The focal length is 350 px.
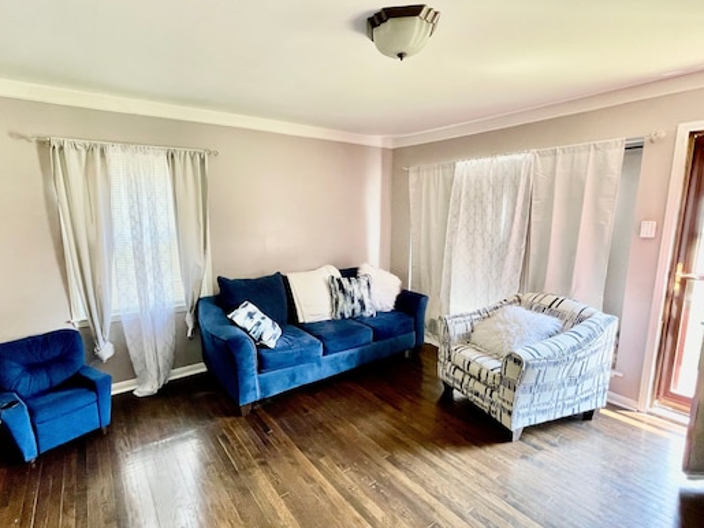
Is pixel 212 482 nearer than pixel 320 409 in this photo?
Yes

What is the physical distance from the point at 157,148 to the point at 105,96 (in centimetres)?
49

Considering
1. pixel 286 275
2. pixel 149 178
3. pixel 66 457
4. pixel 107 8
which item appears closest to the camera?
pixel 107 8

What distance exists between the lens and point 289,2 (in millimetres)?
1491

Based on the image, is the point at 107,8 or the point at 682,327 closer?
the point at 107,8

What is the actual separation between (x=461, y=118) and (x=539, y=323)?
2.06m

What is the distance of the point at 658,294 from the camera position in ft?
9.01

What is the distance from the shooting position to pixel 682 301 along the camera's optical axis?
2.80 meters

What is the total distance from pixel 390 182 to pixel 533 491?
136 inches

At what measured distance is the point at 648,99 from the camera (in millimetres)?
2682

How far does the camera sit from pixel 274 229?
3.61 m

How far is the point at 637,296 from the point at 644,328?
249mm

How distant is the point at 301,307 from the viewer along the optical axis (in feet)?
11.1

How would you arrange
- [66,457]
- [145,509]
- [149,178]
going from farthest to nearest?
[149,178] > [66,457] > [145,509]

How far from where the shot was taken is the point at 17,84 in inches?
87.5

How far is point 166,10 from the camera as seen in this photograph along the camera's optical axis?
150 cm

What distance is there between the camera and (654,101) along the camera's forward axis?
2.66 meters

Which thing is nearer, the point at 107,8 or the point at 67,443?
the point at 107,8

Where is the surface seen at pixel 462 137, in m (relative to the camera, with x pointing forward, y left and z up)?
(3.77, -1.13, 1.32)

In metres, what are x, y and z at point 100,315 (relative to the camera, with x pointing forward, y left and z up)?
(2.65, 2.03, -0.41)

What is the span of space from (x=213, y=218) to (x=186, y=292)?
726 millimetres

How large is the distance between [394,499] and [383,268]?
307 centimetres

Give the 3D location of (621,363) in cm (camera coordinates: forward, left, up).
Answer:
(296, -211, -79)
